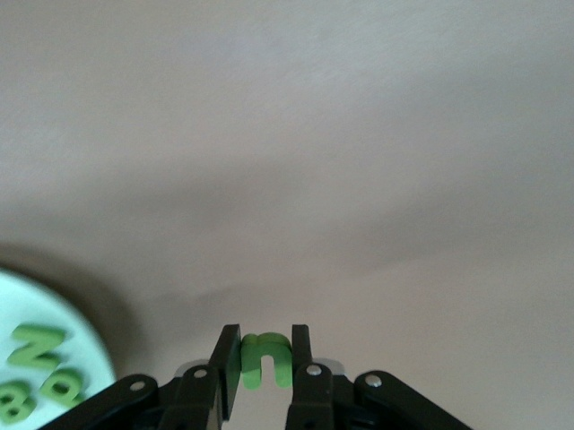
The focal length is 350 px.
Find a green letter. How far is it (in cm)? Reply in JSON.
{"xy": [42, 339], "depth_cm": 23.9}
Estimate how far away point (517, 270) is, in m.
0.279
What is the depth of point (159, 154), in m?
0.226
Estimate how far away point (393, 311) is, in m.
0.277
